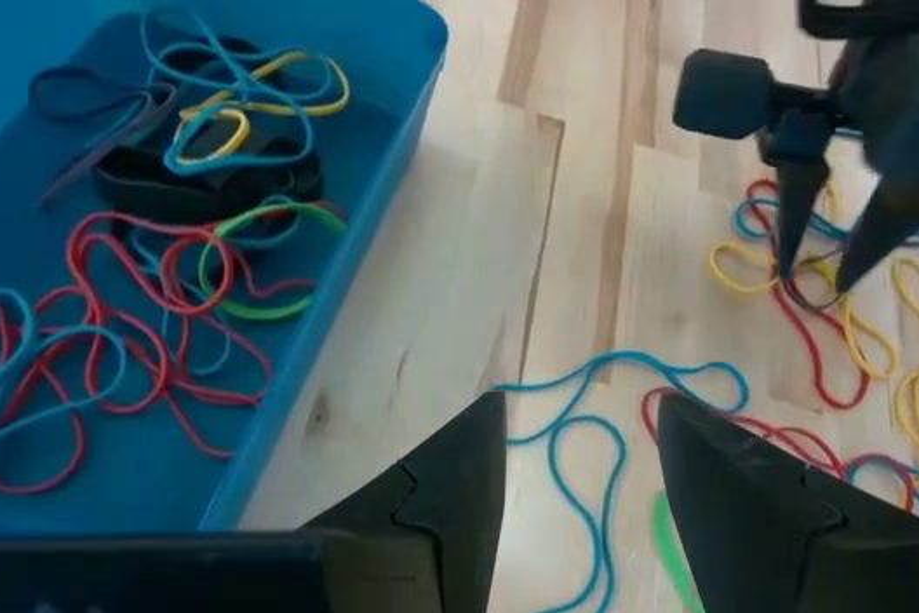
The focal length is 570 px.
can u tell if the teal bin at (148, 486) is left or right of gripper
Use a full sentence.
For alignment with the teal bin at (148, 486), the direction of travel is left.
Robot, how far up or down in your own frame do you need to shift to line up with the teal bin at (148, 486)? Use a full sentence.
In the tool frame, the up-or-down offset from the tool line to the teal bin at (148, 486) is 7.7 centimetres down.
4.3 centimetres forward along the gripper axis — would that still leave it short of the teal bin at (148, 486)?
yes
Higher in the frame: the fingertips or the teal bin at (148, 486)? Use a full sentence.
In the frame, the fingertips appear higher than the teal bin at (148, 486).
